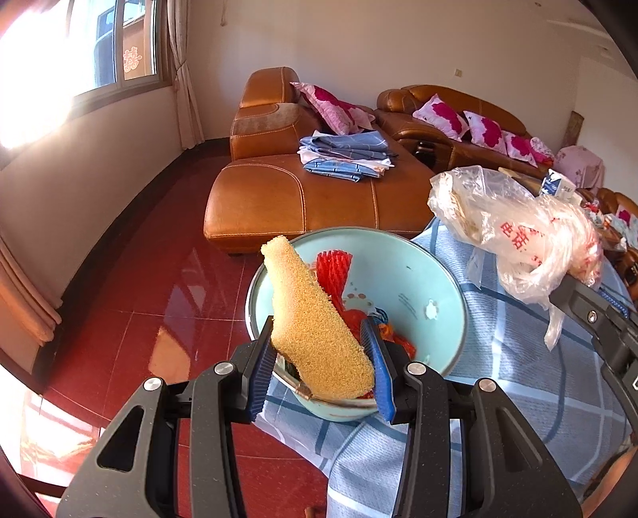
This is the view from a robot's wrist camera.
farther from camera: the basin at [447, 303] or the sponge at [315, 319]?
the basin
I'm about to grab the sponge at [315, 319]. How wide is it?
31 millimetres
